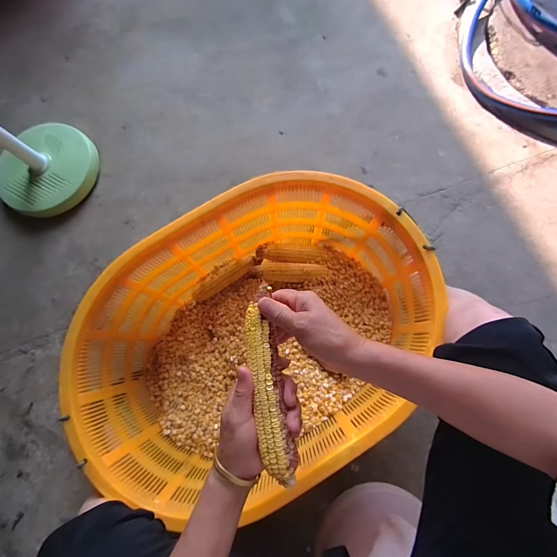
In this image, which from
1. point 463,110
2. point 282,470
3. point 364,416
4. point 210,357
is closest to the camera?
point 282,470

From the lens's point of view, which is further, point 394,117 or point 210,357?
point 394,117

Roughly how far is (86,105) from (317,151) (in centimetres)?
79.4

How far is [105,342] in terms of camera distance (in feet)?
1.821

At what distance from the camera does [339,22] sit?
3.436 feet

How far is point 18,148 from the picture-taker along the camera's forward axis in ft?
2.764

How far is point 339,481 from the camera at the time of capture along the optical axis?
0.708 m

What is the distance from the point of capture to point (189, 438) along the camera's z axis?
1.963ft

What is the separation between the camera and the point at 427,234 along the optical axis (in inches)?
32.61

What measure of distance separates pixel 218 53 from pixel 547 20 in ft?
3.518

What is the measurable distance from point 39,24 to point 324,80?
1120 mm

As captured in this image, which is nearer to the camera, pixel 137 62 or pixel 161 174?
pixel 161 174

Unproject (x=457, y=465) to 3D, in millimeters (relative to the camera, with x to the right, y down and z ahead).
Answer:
(231, 240, 383)

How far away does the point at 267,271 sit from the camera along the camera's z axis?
664 mm

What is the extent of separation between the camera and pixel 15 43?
1.069 meters

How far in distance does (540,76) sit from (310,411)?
1.225 m

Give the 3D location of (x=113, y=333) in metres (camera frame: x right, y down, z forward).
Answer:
(-0.317, 0.106, 0.572)

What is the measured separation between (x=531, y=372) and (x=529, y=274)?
0.651 m

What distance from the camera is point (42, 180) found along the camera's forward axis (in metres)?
0.901

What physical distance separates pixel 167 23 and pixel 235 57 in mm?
326

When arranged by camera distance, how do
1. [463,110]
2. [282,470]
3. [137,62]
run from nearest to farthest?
[282,470]
[463,110]
[137,62]

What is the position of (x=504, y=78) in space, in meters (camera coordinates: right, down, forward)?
(0.721, -0.638, 0.950)

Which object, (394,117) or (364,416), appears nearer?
(364,416)
